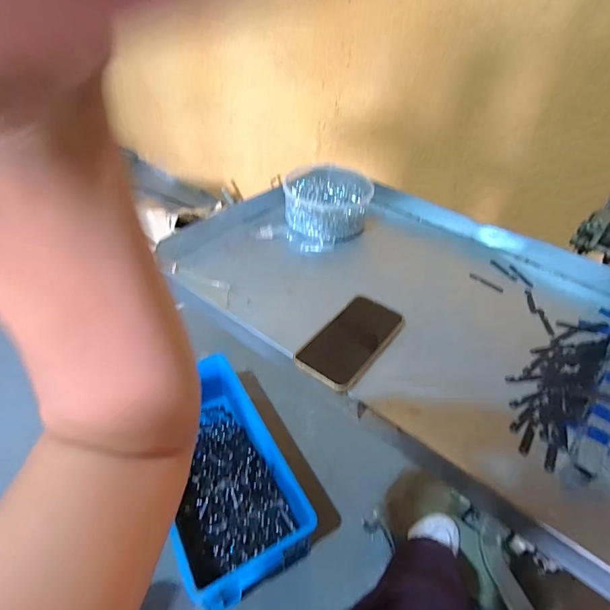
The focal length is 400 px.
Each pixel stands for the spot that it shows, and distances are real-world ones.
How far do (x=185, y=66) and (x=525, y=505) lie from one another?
6.934ft

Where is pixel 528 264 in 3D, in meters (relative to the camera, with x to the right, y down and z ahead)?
(0.350, -0.063, 0.623)

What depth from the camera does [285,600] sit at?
970 mm

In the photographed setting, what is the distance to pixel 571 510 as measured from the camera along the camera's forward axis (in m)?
0.348

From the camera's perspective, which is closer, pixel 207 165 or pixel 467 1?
pixel 467 1

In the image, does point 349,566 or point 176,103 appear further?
point 176,103

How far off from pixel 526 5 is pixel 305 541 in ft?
4.818

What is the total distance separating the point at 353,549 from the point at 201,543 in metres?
0.394

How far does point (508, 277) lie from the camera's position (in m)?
0.596

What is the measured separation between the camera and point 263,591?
0.970 m

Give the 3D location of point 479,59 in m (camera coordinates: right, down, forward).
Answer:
(0.497, -0.698, 1.132)

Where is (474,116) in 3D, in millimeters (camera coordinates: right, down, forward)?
(518, -576, 1217)

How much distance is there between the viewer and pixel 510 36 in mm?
1057

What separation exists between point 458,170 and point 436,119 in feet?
0.584

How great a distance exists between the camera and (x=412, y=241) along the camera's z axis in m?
0.650

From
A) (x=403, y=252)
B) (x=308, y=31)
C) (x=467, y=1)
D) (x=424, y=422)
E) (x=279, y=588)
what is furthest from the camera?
(x=308, y=31)

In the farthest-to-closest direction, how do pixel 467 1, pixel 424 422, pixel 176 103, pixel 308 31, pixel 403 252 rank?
pixel 176 103 → pixel 308 31 → pixel 467 1 → pixel 403 252 → pixel 424 422

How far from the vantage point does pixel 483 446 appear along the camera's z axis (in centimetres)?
38.9

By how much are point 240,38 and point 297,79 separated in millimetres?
321

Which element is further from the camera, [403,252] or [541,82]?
[541,82]

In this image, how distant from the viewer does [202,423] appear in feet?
4.209

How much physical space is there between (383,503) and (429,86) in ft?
4.133

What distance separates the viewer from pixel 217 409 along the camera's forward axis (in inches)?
52.08
